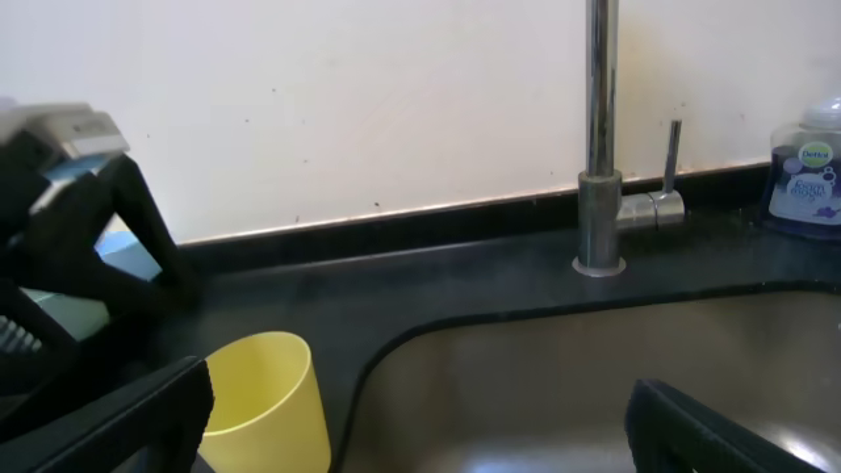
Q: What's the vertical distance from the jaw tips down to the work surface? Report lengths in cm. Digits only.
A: 16.4
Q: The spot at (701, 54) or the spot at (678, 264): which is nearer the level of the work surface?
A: spot at (678, 264)
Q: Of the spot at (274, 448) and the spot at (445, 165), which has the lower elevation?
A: spot at (274, 448)
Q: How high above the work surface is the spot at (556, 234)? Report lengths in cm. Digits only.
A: 0.0
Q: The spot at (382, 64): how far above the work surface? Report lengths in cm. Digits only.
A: 20.2
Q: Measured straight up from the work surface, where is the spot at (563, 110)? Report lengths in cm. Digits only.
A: 12.9
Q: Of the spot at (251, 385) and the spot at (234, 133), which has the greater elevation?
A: spot at (234, 133)
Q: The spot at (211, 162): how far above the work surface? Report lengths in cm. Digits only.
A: 13.3
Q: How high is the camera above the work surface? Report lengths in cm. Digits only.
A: 23.9
